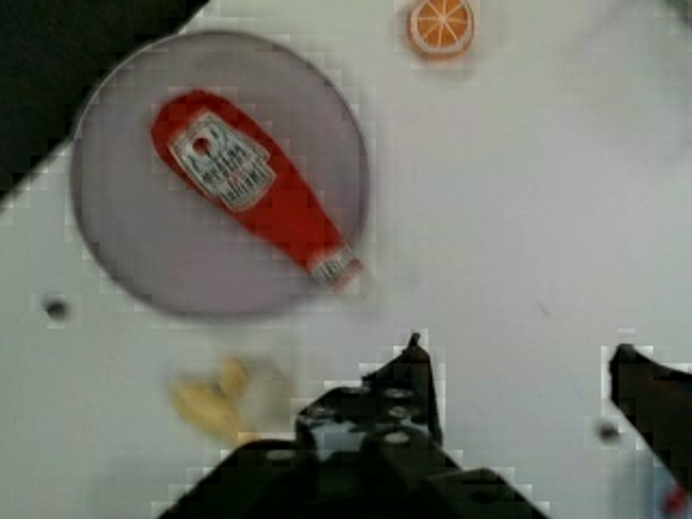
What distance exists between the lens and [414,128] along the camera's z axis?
1.826 feet

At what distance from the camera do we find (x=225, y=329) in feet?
1.836

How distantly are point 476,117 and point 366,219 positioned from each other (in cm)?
12.6

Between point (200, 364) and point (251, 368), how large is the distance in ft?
0.138

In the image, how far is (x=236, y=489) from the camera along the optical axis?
95 millimetres

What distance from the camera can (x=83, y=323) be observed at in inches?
22.11

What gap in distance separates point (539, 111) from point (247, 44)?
0.249 meters

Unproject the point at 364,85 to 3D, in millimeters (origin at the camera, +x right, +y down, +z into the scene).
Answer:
(15, -146, 557)

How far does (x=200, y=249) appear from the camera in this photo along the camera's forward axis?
0.554 m

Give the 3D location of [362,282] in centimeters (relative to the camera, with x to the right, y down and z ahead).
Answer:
(1.4, 1.9, 55.8)

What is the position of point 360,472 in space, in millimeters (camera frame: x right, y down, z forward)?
(2, 34, 107)

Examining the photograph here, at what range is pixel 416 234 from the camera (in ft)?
1.830

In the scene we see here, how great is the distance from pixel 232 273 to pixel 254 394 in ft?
0.335

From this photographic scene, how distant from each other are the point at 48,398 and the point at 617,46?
0.554 m

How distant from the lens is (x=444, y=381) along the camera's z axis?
558mm

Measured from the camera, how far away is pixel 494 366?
0.556 meters

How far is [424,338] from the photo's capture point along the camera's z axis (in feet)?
1.830

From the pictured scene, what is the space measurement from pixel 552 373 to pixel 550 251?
0.338 ft
